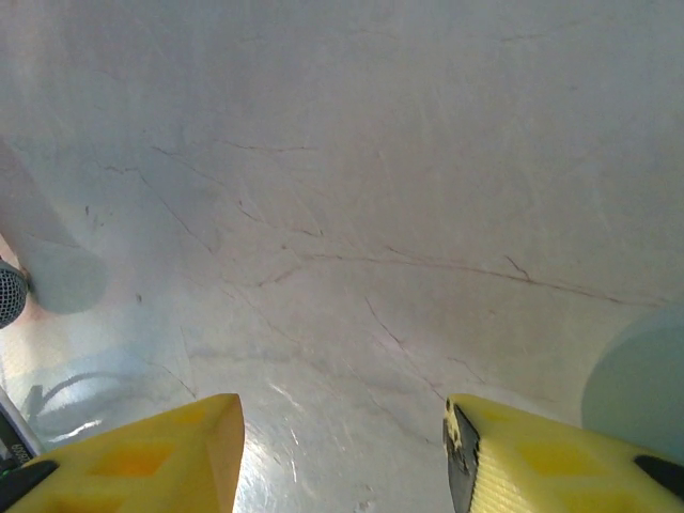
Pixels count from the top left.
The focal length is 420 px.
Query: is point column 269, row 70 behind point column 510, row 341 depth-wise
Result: Yes.
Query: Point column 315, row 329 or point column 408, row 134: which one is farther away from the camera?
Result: Point column 315, row 329.
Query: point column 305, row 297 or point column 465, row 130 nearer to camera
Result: Point column 465, row 130.
